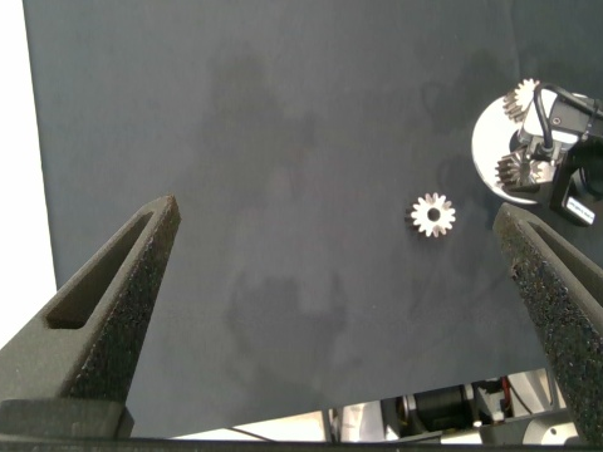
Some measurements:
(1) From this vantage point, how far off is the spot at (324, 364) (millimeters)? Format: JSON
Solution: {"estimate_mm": 472}
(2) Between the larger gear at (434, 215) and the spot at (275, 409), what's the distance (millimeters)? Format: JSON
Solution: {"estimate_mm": 287}
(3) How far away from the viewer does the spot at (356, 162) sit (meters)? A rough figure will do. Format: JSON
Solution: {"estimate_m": 0.49}
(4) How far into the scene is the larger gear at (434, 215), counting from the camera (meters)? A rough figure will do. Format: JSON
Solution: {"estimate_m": 0.47}
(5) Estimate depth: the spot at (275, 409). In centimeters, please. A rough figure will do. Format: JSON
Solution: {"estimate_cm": 46}
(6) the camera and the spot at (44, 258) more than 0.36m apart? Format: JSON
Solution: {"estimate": true}
